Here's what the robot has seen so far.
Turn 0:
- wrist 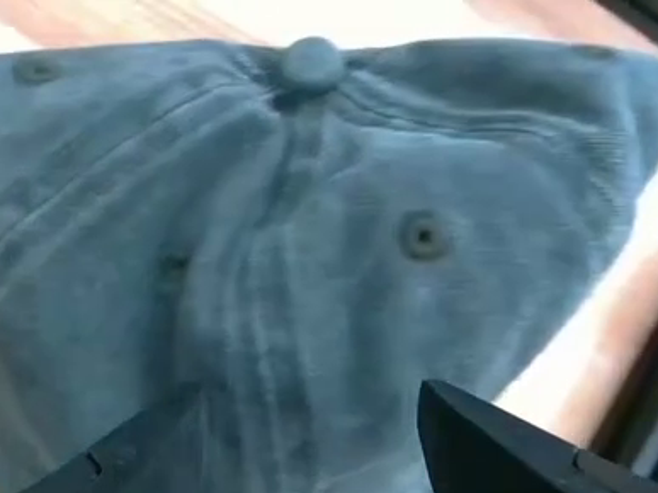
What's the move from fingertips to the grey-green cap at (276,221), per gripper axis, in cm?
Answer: Left: 0.9 centimetres, up: 3.0 centimetres and forward: 2.8 centimetres.
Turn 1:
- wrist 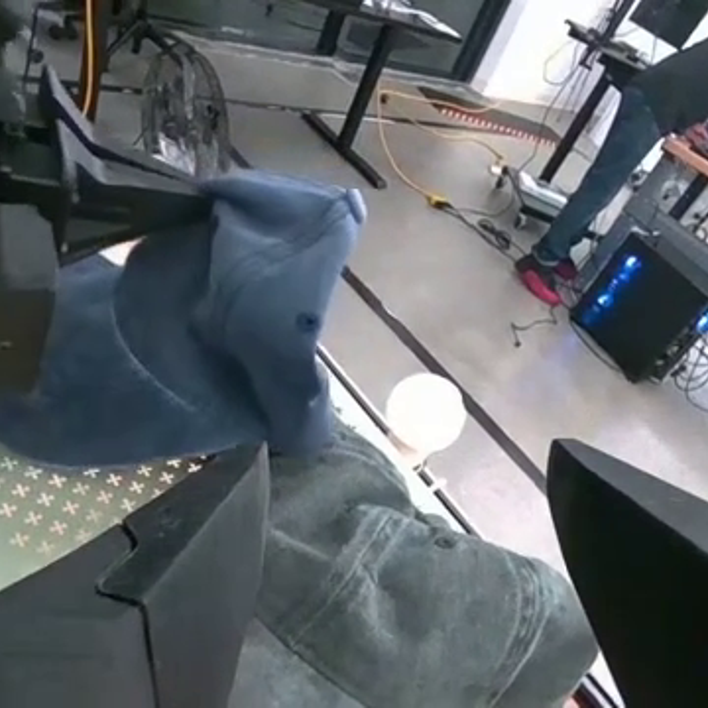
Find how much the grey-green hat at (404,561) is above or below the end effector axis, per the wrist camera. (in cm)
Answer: Down: 11.3 centimetres.
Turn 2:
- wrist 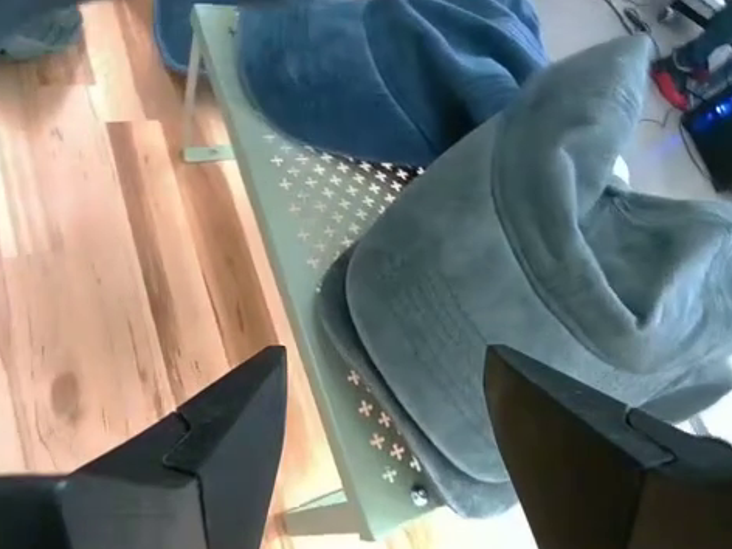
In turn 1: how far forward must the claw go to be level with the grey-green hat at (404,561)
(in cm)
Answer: Approx. 11.6 centimetres.
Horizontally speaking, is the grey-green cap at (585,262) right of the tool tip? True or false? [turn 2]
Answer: True.
